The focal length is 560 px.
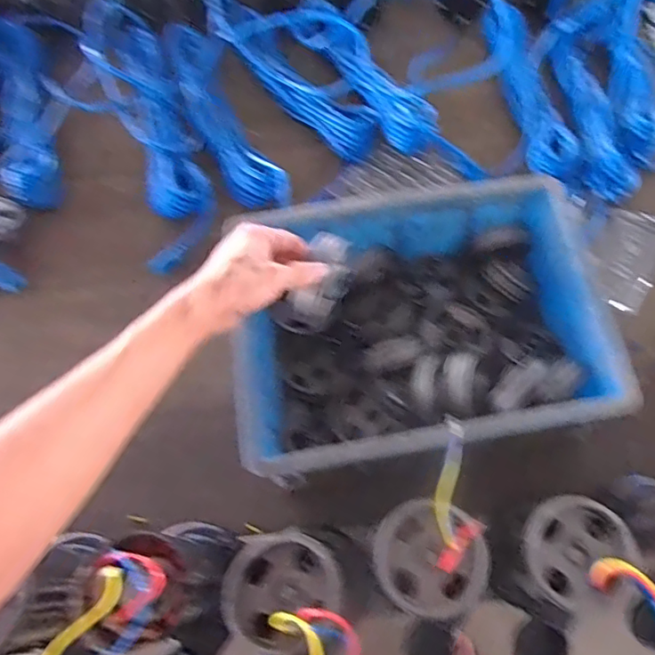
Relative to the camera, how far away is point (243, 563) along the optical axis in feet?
1.573

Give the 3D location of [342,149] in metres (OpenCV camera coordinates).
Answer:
(0.030, -0.272, 0.852)

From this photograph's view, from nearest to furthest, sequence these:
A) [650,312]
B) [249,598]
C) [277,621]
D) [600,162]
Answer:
[277,621] → [249,598] → [650,312] → [600,162]

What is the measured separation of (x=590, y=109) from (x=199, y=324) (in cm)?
70.4

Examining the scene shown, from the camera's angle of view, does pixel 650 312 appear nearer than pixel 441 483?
No

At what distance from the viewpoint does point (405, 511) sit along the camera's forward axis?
48.7 centimetres

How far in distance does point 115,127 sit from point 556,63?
2.296 ft

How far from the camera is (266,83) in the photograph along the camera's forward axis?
0.913 meters

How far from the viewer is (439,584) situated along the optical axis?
0.465 metres

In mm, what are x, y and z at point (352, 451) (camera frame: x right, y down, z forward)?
(30, 122, 552)

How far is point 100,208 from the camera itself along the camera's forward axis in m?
0.886

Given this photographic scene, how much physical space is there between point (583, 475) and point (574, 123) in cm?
52.0

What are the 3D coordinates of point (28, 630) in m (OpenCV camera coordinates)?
(-0.240, 0.250, 0.502)

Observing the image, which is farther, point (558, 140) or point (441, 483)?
point (558, 140)

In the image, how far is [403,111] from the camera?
81.4 cm

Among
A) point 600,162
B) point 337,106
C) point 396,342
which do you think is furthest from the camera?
point 337,106

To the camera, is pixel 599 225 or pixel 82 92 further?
pixel 82 92

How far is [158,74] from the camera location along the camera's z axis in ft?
3.077

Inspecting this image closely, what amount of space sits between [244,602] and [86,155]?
68.5 centimetres

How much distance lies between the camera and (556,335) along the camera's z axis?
64.3 centimetres

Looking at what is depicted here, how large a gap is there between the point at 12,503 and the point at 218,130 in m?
0.656

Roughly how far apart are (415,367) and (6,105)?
78.7cm

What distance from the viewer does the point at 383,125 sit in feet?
2.740
